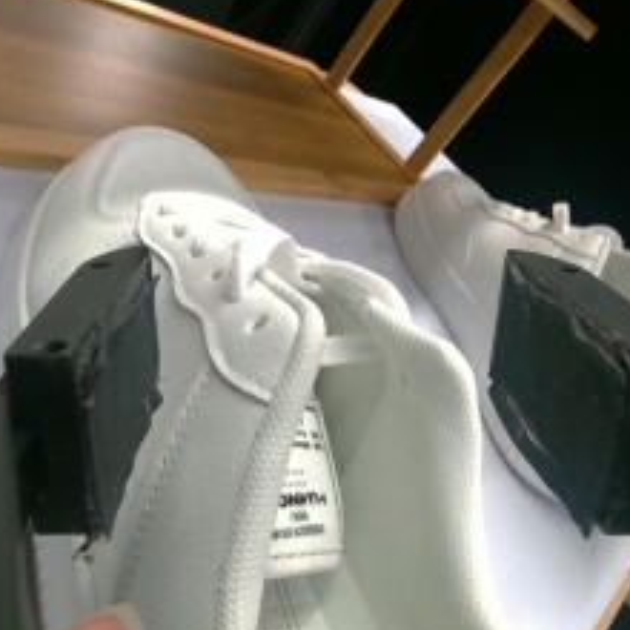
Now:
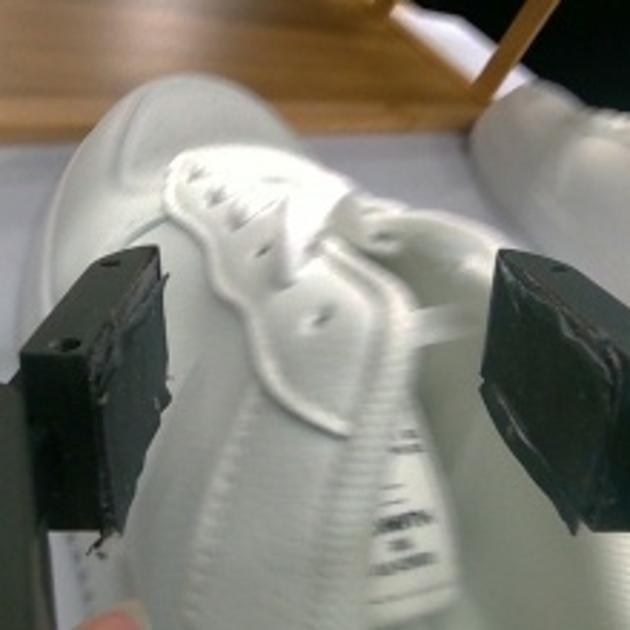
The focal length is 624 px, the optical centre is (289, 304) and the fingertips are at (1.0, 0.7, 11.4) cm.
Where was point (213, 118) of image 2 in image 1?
[179, 166]
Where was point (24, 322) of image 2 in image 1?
out of view
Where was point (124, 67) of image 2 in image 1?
[98, 110]
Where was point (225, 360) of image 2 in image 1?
[184, 353]
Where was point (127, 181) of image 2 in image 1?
[103, 210]
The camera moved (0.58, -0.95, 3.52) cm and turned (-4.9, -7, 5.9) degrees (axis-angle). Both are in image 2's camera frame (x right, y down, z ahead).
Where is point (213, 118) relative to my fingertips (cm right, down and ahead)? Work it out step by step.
In image 1: (179, 166)
Lens distortion: small
Corrected for the turn = (179, 166) rotated by (4.9, 7, -5.9) degrees = (238, 120)
Shift in x = 238 − 213 = 25 px
Pixels from centre = 238 − 289 = -51 px
Depth = (focal length × move right − pixels from centre × move ahead) / shift = (624 × 0.58 − (-51) × 3.52) / 25 = (361.92 − (-179.52)) / 25 = 541.44 / 25 = 21.7 cm
Right of the camera = (x − centre x) × depth / focal length = (213 − 289) × 21.7 / 624 = -2.6 cm
Down from the camera = (y − centre y) × depth / focal length = (118 − 304) × 21.7 / 624 = -6.5 cm
Offset = (right, down, depth) − fingertips = (-2.6, -6.5, 21.7) − (1.0, 0.7, 11.4) = (-3.6, -7.2, 10.3) cm
Is that point where the fingertips would close? no
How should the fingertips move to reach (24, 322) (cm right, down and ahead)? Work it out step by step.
In image 1: out of view, so can't triangulate
Depth ≈ 18.1 cm
Right of the camera = (x − centre x) × depth / focal length = (24 − 289) × 18.1 / 624 = -7.7 cm
Down from the camera = (y − centre y) × depth / focal length = (322 − 304) × 18.1 / 624 = 0.5 cm
Offset = (right, down, depth) − fingertips = (-7.7, 0.5, 18.1) − (1.0, 0.7, 11.4) = (-8.7, -0.2, 6.7) cm
Is that point where the fingertips would close? no
